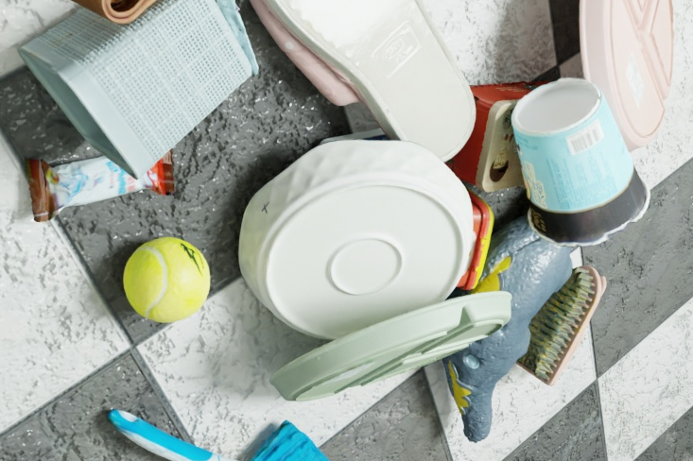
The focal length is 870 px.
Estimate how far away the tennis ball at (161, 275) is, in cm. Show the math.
Edge pixels: (122, 280), (211, 280)
Real span across the line of sight ≈ 6.8 cm
Apparent span = 211 - 122 = 89 px
Depth = focal length × real span / apparent span = 870 × 6.8 / 89 = 66.5 cm
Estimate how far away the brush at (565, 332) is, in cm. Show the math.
Edge pixels: (590, 266), (531, 374)
Real span across the line of sight ≈ 14.5 cm
Apparent span = √((590 - 531)² + (374 - 266)²) = 123 px
Depth = focal length × real span / apparent span = 870 × 14.5 / 123 = 102.6 cm
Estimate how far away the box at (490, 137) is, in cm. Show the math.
Edge pixels: (508, 82), (485, 192)
Real span across the line of sight ≈ 10.9 cm
Apparent span = √((508 - 485)² + (192 - 82)²) = 112 px
Depth = focal length × real span / apparent span = 870 × 10.9 / 112 = 84.7 cm
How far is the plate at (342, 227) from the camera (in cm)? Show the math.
Edge pixels: (238, 239), (475, 239)
Real span across the line of sight ≈ 20.1 cm
Apparent span = 475 - 238 = 237 px
Depth = focal length × real span / apparent span = 870 × 20.1 / 237 = 73.8 cm
